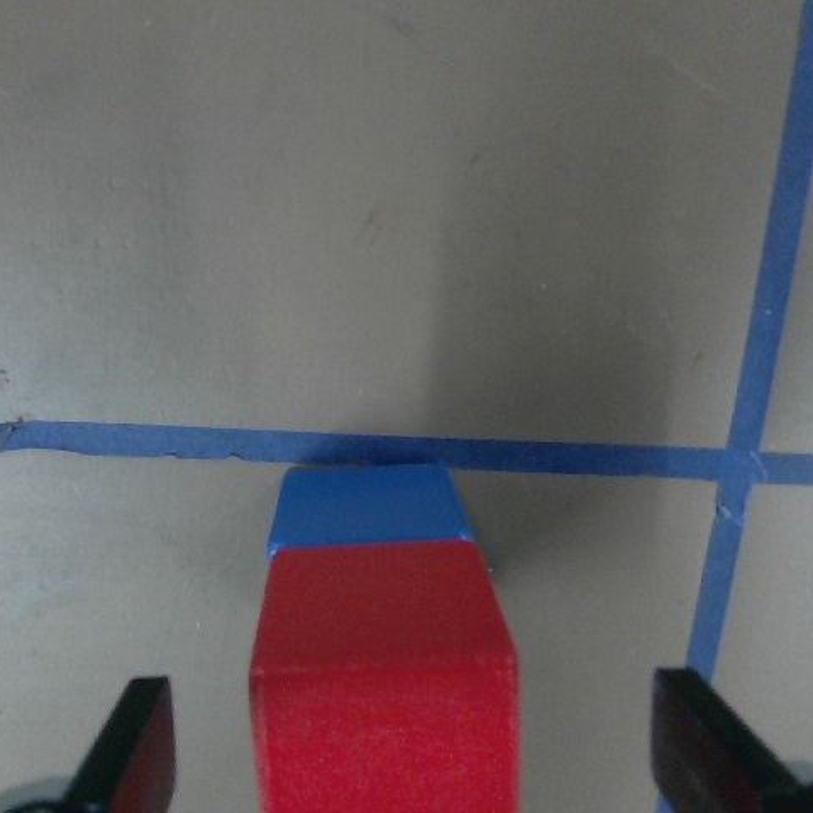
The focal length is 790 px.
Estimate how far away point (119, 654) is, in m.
0.250
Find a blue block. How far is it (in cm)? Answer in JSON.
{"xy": [366, 505], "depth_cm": 20.6}
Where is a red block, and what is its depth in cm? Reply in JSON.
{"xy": [383, 680], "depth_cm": 14.2}
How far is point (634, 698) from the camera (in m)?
0.256
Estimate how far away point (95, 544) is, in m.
0.240
